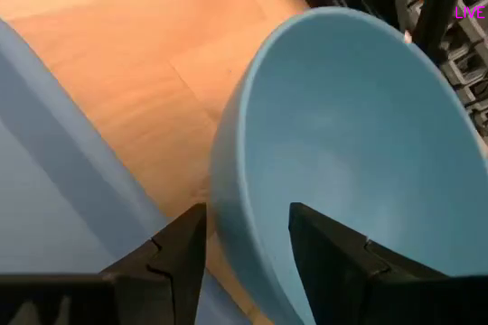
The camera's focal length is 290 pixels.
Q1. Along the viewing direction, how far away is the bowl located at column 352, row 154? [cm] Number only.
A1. 17.0

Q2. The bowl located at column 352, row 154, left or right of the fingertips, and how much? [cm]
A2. 6.8 to the right

